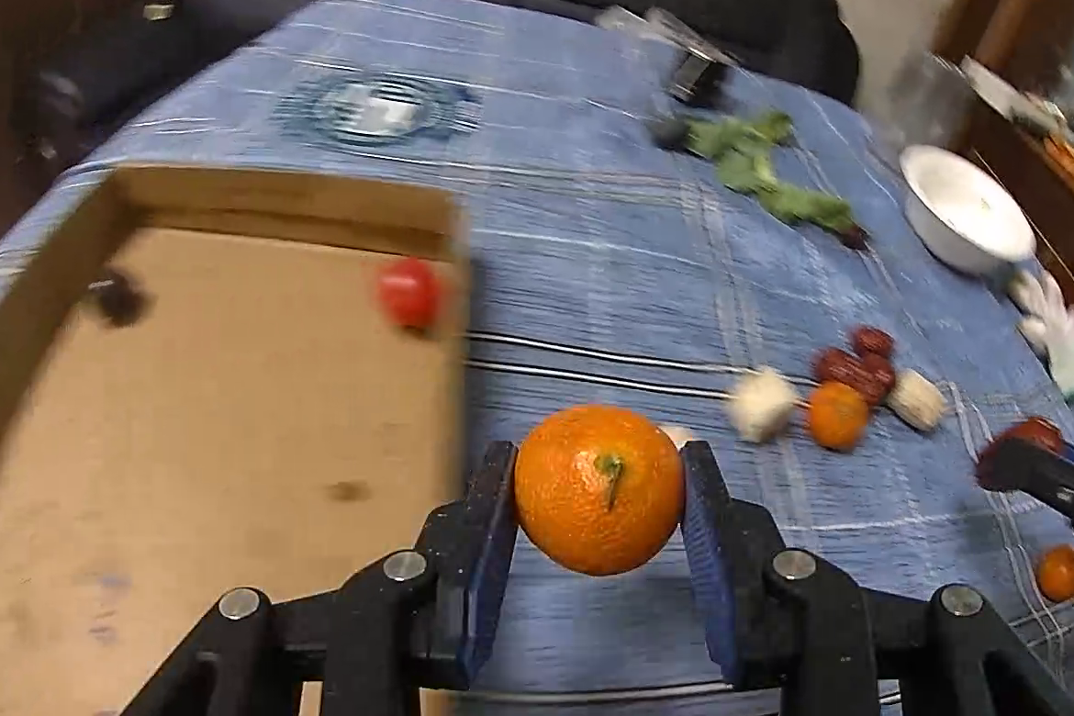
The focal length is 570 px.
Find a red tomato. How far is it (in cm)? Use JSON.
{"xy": [410, 291], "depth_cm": 22.8}
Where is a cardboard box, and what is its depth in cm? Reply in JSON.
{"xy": [143, 206], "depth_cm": 22.7}
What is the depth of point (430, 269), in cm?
23.6
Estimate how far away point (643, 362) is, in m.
0.267
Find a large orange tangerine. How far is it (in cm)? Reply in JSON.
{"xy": [600, 488], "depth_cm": 10.0}
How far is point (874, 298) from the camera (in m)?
0.350
